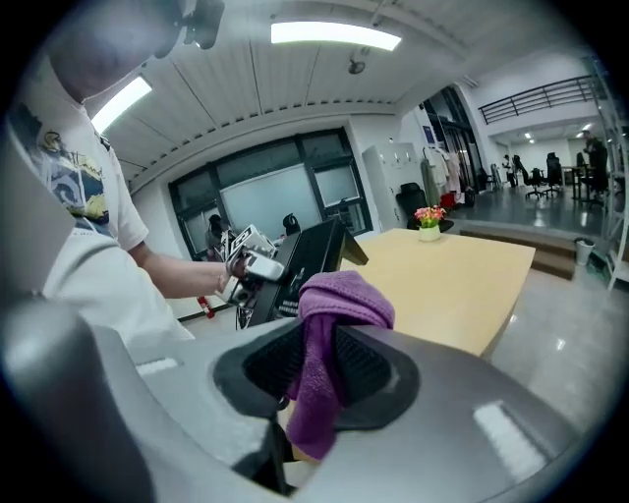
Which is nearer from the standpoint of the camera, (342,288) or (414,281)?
(342,288)

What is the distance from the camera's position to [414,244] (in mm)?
777

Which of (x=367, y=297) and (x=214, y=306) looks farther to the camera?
(x=214, y=306)

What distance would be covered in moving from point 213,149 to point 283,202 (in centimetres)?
144.6

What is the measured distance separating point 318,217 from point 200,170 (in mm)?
2328

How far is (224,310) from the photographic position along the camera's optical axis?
2171 millimetres

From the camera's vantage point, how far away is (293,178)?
2447mm

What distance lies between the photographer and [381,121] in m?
2.250

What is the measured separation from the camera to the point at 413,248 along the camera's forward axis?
734mm

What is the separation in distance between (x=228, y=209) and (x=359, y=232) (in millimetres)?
2461

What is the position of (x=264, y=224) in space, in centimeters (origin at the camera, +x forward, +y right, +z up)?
(247.5, -93.2, 42.4)

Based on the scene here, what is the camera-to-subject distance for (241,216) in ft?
7.758

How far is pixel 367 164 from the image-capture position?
88.96 inches

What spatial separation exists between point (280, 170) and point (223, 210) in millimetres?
1196

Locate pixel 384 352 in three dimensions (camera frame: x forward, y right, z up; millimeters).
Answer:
(62, 33, -51)

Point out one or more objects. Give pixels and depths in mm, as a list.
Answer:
- phone [263,266]: 206 mm
- cloth [329,335]: 96 mm

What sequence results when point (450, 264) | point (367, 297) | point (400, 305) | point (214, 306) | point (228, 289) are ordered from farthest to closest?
point (214, 306), point (450, 264), point (400, 305), point (228, 289), point (367, 297)

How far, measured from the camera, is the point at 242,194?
7.574ft
